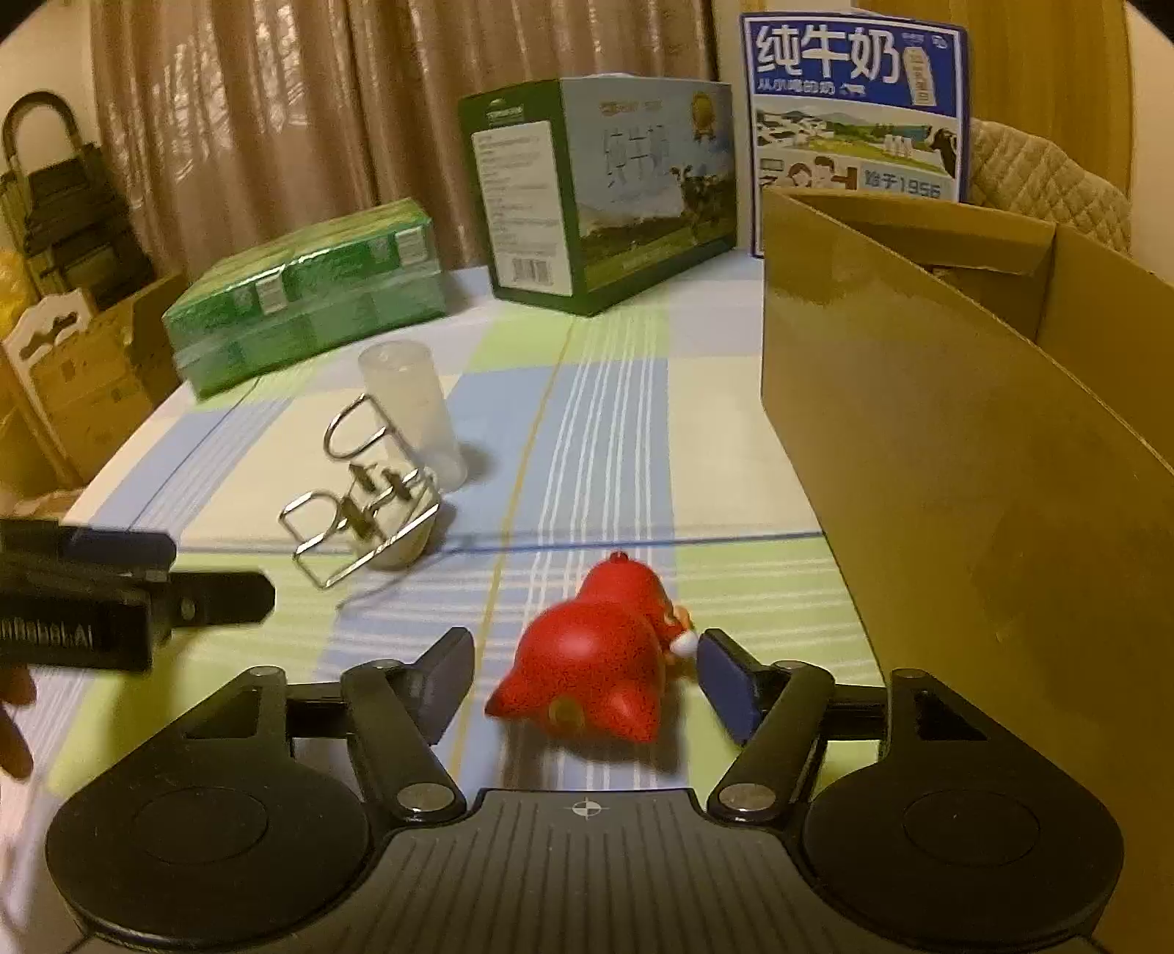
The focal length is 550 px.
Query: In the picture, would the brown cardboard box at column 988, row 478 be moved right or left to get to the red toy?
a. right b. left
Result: b. left
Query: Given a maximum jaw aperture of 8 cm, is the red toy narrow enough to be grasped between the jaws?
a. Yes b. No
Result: a. Yes
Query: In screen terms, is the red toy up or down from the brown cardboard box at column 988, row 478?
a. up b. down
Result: b. down
